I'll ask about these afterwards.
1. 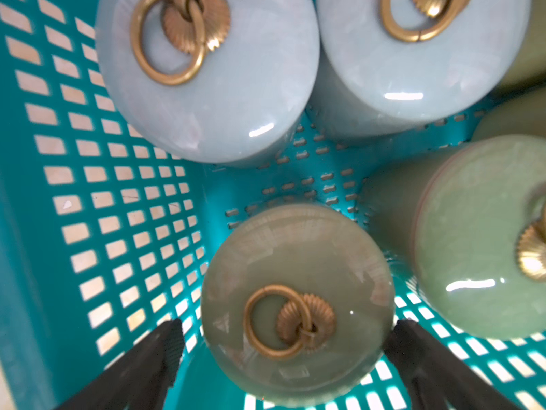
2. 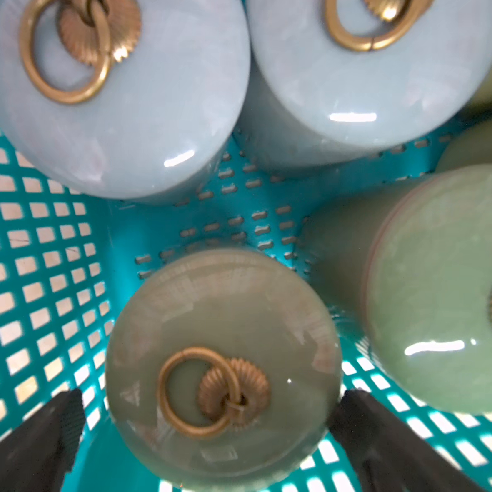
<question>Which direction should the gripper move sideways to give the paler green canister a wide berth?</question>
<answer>left</answer>
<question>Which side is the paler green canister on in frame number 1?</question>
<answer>right</answer>
